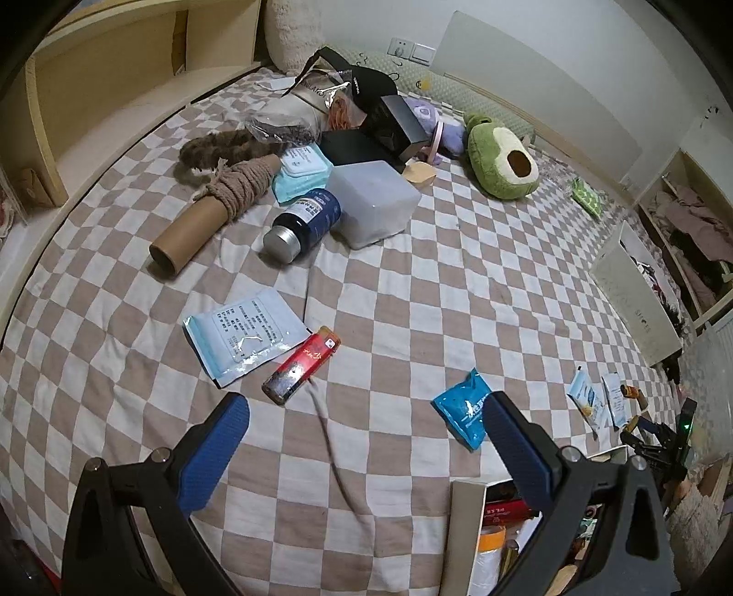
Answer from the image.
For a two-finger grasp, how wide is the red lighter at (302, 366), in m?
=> 0.024 m.
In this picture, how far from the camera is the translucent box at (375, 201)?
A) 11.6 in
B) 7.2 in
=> A
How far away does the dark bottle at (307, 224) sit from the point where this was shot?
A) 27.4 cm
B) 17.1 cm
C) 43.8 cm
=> A
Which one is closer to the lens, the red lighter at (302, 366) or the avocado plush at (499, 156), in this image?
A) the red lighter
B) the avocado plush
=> A
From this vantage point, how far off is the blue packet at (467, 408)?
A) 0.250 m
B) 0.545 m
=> A
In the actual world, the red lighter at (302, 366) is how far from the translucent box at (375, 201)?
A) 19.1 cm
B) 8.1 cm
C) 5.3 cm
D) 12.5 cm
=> A
